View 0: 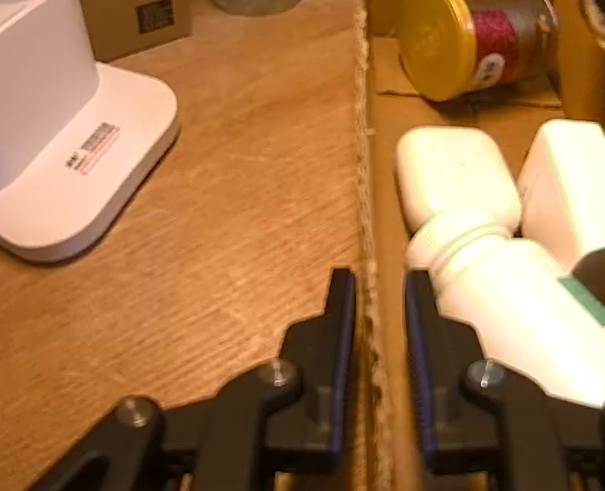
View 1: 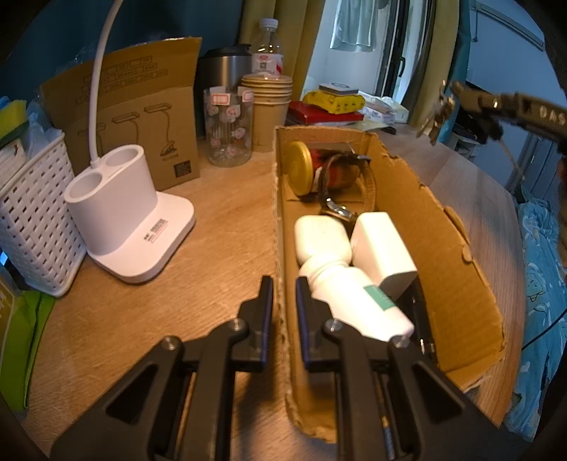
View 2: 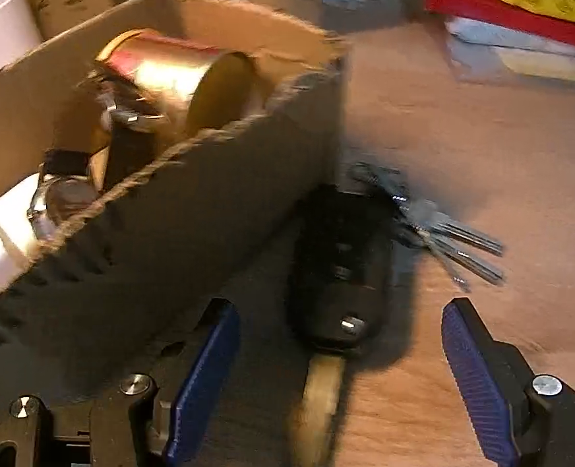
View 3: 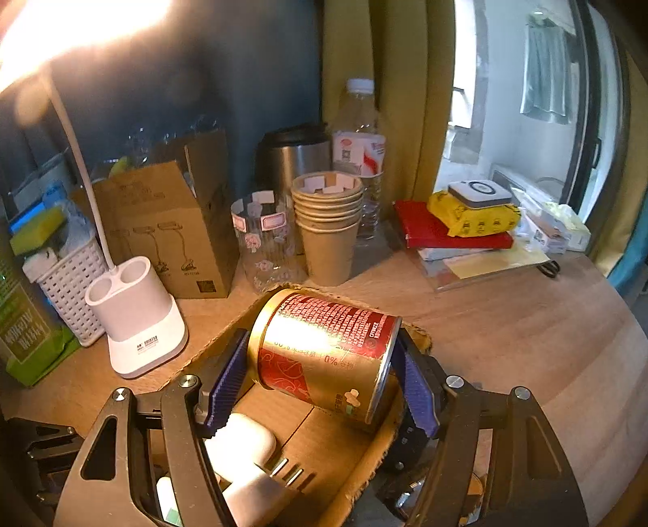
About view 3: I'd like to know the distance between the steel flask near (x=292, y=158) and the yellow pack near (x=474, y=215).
238 mm.
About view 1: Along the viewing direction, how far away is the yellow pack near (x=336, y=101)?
375 mm.
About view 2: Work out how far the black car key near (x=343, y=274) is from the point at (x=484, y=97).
164 mm.
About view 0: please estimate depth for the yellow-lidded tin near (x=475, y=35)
166 mm.
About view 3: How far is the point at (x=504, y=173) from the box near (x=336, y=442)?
2364 mm.
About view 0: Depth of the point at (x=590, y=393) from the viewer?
87 mm.
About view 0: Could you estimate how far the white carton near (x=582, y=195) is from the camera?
121 mm.
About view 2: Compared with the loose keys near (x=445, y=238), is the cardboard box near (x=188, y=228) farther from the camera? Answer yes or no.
No.
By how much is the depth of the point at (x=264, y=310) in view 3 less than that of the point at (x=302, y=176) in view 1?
96 mm.
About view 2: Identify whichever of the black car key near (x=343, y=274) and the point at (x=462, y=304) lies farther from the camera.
The black car key near (x=343, y=274).
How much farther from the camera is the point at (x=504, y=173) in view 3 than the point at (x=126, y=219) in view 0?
1461 mm.
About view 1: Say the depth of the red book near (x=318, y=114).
382 mm.
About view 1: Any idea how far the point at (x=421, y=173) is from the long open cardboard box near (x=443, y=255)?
275 mm.
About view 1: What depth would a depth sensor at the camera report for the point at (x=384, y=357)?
63 mm.
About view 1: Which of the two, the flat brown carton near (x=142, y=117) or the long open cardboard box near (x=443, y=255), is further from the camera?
The flat brown carton.
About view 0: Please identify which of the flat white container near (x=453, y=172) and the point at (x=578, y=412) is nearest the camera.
The point at (x=578, y=412).
